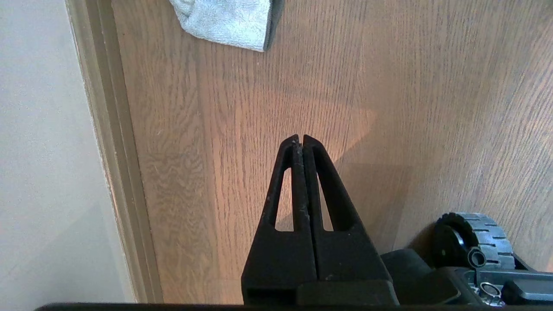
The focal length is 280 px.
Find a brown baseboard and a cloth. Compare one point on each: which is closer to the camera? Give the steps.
Brown baseboard: at (139, 253), depth ~ 54.0 cm
Cloth: at (227, 22), depth ~ 40.0 cm
Compare the depths: 40.0 < 54.0
Answer: cloth
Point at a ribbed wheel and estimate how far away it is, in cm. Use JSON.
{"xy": [465, 230], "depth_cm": 46.8}
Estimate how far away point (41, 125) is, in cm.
31.8
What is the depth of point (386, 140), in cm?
49.3
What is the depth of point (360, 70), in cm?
44.5
